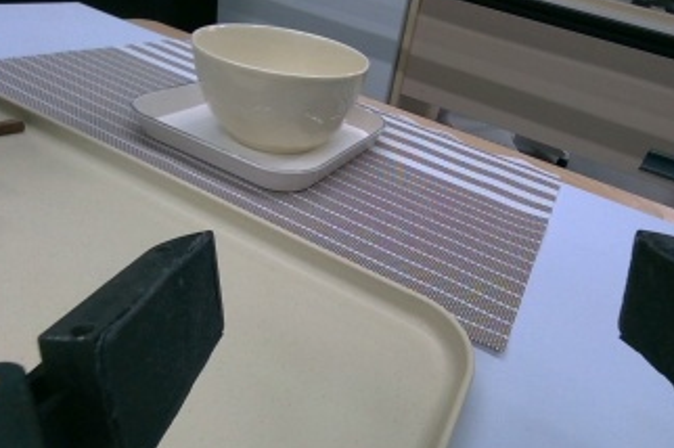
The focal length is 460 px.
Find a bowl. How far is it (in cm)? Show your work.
Position in the image: (254, 93)
Edges: (198, 74), (352, 105)
Size in the image = sqrt((352 - 198)^2 + (105 - 74)^2) = 157 px
True size: about 10.0 cm
Distance from the camera = focal length * true size / size in the image = 460 * 10.0 / 157 = 29.3 cm
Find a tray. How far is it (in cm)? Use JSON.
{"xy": [329, 392], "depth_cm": 17.1}
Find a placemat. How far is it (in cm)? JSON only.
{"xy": [434, 210], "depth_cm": 30.9}
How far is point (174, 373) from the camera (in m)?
0.078
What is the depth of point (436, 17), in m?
1.363
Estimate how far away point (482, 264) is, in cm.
26.7
